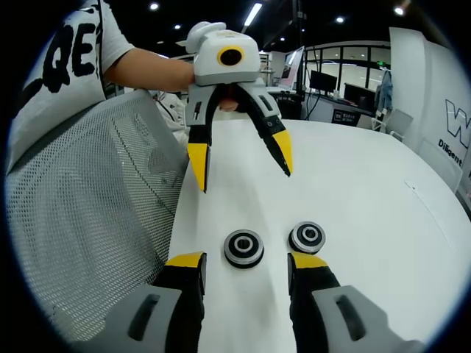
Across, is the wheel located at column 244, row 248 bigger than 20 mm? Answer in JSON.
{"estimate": true}
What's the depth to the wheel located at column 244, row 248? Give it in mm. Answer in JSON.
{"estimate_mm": 148}
